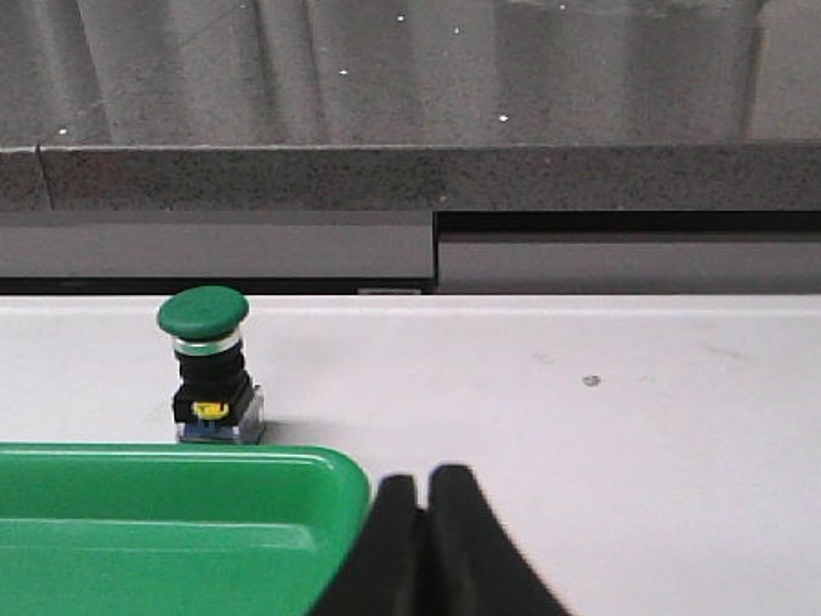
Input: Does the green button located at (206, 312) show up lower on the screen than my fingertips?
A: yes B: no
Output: B: no
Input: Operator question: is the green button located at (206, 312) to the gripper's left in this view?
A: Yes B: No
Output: A: Yes
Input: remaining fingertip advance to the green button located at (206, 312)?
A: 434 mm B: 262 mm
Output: B: 262 mm
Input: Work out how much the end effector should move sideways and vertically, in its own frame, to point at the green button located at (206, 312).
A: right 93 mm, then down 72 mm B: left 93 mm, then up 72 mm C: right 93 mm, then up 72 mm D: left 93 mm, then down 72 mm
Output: D: left 93 mm, then down 72 mm
